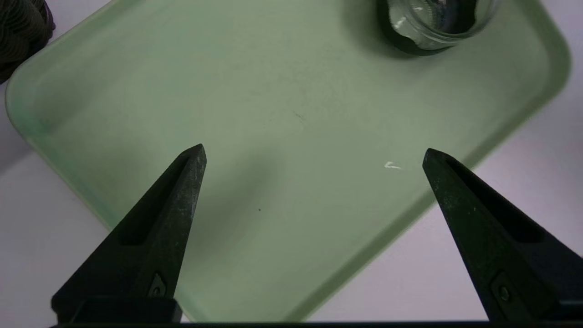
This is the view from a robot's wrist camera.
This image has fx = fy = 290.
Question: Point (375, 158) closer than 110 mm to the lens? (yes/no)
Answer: no

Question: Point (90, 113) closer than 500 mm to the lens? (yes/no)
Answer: yes

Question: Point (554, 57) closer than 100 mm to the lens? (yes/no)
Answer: no

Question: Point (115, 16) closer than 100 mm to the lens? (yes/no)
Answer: no

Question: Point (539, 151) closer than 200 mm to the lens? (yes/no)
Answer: no

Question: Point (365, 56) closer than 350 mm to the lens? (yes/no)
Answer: yes

